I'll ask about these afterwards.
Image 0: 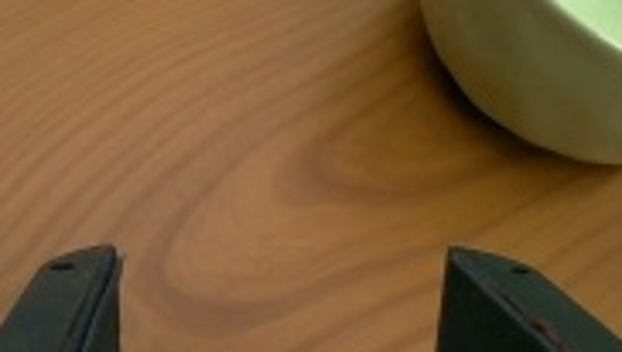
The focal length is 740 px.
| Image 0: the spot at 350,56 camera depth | 0.23 m |
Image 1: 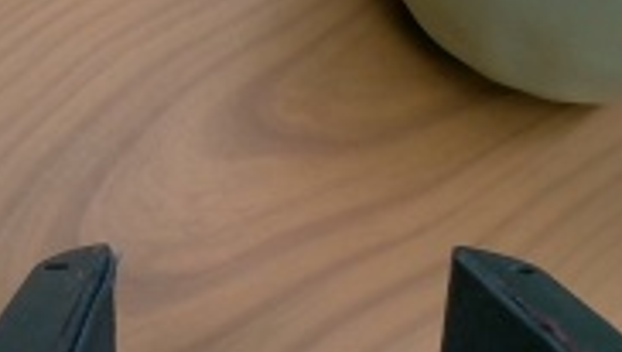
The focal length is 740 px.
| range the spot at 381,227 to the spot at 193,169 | 0.05 m |
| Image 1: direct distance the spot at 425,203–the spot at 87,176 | 0.08 m |
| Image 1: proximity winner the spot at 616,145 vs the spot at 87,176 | the spot at 87,176 |
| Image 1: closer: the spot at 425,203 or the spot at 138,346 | the spot at 138,346 |
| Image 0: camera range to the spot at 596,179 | 0.23 m |
